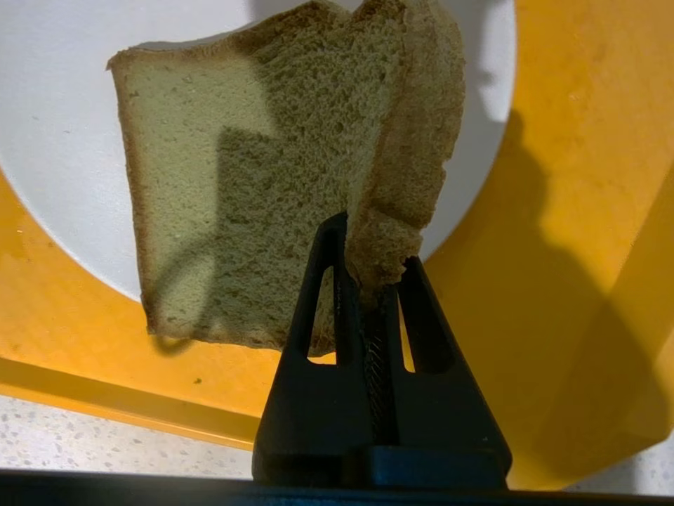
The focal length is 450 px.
farther one between the surface at (555, 124) and the surface at (164, 138): the surface at (555, 124)
camera-to-surface at (587, 438) distance: 223 mm
the surface at (303, 95) distance to camera: 147 mm
estimated depth of the surface at (151, 242): 170 mm
